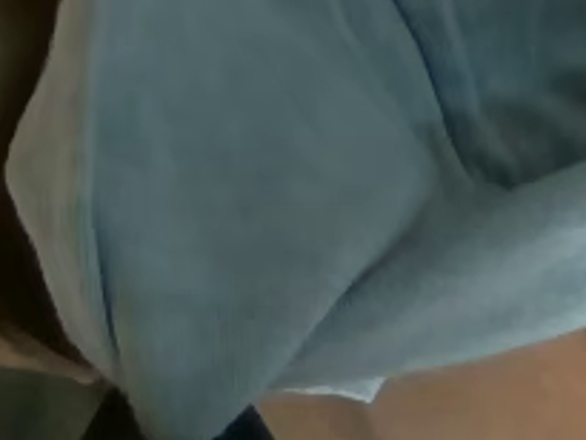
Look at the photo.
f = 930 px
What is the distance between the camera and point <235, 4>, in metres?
0.147 metres
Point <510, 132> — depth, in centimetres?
18.3 centimetres
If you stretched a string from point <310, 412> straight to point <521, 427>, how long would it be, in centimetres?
5.5 centimetres
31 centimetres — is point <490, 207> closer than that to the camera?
Yes
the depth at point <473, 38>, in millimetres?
173 millimetres
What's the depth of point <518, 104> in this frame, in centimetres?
18.2 centimetres
